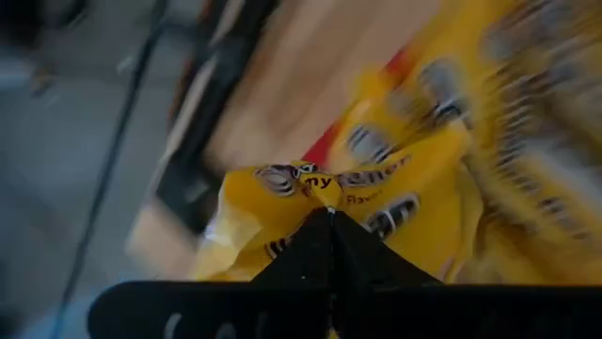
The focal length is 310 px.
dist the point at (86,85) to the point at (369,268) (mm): 1792
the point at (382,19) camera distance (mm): 197
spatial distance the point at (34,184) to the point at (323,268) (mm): 2459
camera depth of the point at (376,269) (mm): 64
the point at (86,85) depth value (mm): 1444
